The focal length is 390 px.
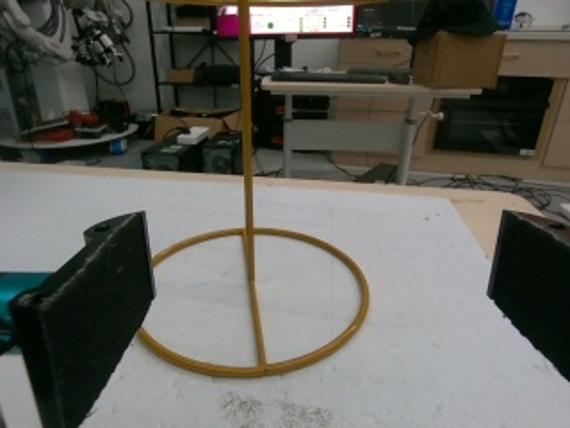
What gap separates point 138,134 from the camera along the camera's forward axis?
3.149 meters

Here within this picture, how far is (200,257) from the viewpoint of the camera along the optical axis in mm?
301

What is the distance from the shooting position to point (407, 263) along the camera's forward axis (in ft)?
0.988

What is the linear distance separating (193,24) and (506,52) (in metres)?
2.174

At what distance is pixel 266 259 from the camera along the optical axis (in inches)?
11.78

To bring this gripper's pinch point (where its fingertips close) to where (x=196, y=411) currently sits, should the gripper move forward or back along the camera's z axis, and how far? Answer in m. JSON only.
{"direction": "forward", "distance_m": 0.065}

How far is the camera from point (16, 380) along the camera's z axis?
19.0cm

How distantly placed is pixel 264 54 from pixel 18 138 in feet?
6.055

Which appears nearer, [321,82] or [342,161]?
[321,82]

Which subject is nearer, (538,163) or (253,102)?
(538,163)

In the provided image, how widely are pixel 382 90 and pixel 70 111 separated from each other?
2.362 metres

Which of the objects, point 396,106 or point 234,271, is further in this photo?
point 396,106

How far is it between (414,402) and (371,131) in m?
1.829

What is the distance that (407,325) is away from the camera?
23.5 cm

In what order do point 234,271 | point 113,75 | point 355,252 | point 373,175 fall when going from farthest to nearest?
point 113,75
point 373,175
point 355,252
point 234,271

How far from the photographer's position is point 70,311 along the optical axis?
6.1cm

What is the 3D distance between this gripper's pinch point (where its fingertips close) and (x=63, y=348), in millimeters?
69

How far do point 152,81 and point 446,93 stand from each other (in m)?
2.536

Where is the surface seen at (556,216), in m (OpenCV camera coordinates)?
(1.374, 0.013, 1.963)

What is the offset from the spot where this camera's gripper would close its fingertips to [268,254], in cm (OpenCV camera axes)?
(-2.1, 2.5, 19.4)

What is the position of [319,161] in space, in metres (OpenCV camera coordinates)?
(0.245, -0.372, 2.744)

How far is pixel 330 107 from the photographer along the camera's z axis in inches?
101.89

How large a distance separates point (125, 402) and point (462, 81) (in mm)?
1497

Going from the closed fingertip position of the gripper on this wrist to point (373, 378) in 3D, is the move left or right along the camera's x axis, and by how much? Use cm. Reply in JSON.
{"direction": "right", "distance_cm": 3.8}

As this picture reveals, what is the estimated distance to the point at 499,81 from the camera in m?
2.344

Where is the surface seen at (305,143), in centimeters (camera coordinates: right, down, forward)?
(10.0, -34.6, 190.6)

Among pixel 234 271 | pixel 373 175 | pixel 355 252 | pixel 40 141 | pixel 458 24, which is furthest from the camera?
pixel 40 141
